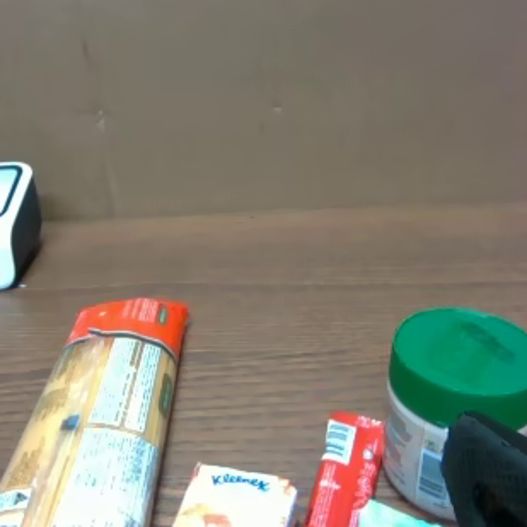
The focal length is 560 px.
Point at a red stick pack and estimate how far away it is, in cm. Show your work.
Location: (345, 490)
Opposite edges: (317, 476), (374, 489)
Apparent size = √((374 − 317)² + (489 − 476)²) = 58 px
Real size ≈ 2.8 cm
Distance = focal length × real size ÷ apparent size = 560 × 2.8 ÷ 58 = 27.0 cm
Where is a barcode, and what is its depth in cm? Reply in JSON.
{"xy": [341, 432], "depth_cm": 31.4}
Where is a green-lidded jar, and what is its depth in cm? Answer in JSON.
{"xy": [466, 364], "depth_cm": 25.0}
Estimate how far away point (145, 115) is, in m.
0.603
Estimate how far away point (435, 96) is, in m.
0.559
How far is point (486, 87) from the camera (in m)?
0.550
